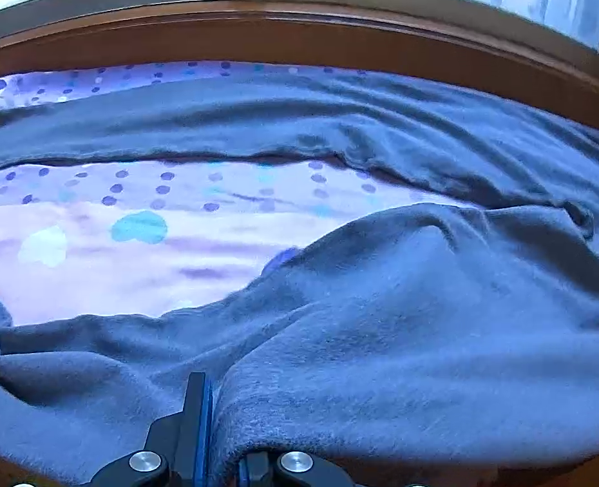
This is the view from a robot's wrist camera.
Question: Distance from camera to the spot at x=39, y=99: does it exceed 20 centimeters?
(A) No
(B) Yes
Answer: (B)

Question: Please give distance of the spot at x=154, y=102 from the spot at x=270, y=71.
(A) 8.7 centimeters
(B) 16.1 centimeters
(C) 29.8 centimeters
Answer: (B)

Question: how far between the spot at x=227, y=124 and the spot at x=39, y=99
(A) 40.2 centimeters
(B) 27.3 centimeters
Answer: (B)

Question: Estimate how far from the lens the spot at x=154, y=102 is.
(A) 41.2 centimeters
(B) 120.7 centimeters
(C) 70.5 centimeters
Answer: (A)

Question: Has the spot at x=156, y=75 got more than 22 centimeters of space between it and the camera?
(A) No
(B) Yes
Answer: (B)

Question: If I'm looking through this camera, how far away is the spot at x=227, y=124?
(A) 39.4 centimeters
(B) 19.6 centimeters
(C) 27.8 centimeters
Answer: (A)

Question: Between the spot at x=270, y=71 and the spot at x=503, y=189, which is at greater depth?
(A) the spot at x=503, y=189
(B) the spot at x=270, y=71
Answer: (B)

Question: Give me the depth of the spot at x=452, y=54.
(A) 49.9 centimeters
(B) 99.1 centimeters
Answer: (A)

